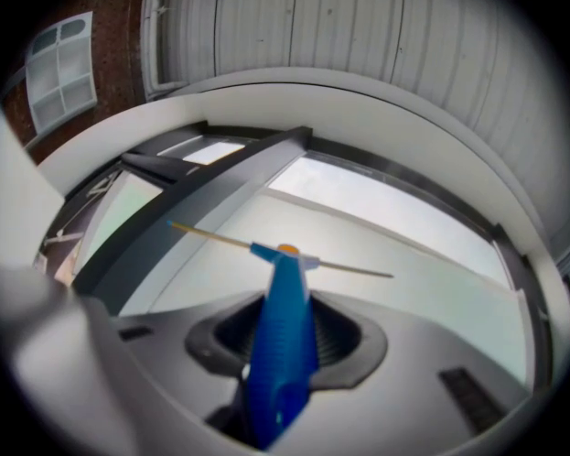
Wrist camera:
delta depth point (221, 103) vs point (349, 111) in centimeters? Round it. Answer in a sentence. Seen from the camera, point (221, 103) lies further off than point (349, 111) by about 23 cm.
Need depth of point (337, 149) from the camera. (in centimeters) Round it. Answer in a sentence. Seen from the camera, point (337, 149) lies at a depth of 70 cm.
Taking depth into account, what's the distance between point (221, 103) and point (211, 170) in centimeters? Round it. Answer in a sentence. As the crow flies, point (221, 103) to point (211, 170) is 102 cm.
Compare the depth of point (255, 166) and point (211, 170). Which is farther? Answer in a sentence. Comparing how far point (255, 166) and point (211, 170) are from the camera, the farther is point (255, 166).
